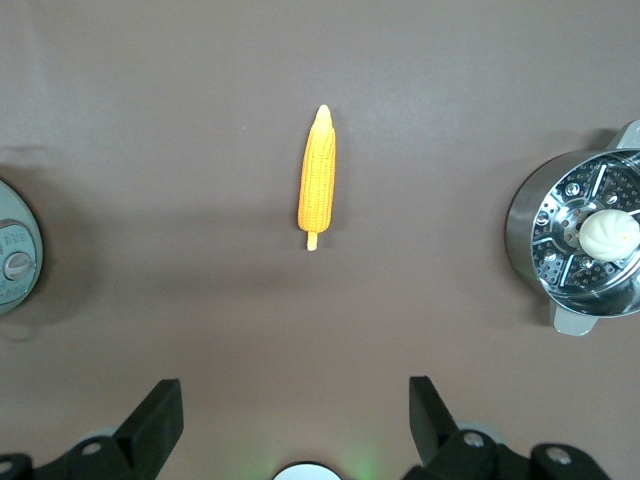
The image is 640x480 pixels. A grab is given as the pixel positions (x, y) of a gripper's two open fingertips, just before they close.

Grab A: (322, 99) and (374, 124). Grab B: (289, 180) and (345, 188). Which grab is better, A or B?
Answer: B

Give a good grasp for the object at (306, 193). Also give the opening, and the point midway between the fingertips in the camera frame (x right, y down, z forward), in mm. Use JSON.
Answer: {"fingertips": [[295, 177], [340, 182]], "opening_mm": 68, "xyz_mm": [-6, -92, 579]}

